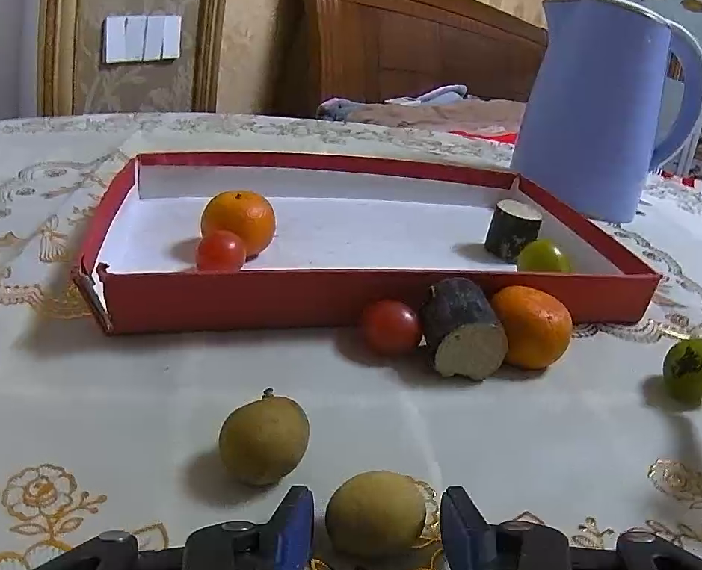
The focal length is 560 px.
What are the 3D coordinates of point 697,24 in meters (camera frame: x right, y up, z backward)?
(2.138, 1.756, -2.782)

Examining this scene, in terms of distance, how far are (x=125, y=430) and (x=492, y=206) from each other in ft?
1.21

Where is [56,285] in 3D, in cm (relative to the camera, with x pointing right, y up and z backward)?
(-15.7, 0.5, -27.1)

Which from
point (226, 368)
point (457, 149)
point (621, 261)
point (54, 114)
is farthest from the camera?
point (54, 114)

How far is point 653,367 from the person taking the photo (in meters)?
0.28

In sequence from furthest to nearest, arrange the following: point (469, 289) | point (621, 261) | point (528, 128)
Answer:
point (528, 128) > point (621, 261) > point (469, 289)

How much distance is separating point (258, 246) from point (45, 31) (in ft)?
2.62

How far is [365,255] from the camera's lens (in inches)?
13.60

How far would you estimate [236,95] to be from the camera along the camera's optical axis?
125.9cm

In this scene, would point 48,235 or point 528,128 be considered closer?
point 48,235

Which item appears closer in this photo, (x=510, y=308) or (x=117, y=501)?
(x=117, y=501)

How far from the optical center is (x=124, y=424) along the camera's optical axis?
7.43 inches

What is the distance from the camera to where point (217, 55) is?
1.12 meters

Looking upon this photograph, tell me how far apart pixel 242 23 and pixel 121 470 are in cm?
123.9

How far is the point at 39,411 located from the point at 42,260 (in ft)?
0.44

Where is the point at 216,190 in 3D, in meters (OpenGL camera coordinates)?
(-0.099, 0.072, -0.403)

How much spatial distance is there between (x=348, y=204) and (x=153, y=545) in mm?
316

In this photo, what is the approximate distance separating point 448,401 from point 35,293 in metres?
0.21

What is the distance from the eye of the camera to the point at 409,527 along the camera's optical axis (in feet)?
0.47

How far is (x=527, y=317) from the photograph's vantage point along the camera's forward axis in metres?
0.25

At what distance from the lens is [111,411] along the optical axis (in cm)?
19.4

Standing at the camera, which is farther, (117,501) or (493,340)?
(493,340)

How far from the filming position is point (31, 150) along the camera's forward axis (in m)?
0.51
